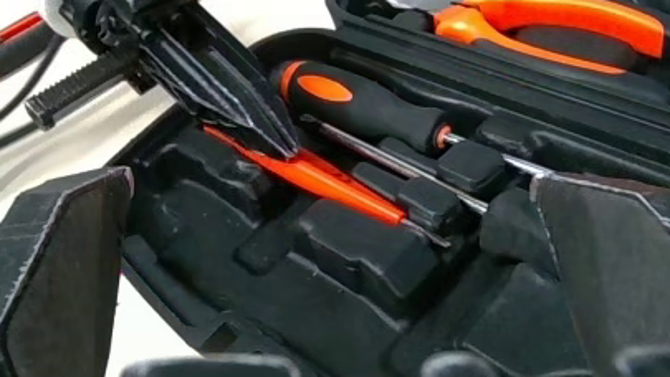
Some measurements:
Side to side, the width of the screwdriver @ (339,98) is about 0.022 meters.
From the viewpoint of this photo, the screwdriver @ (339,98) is 0.265 meters away.
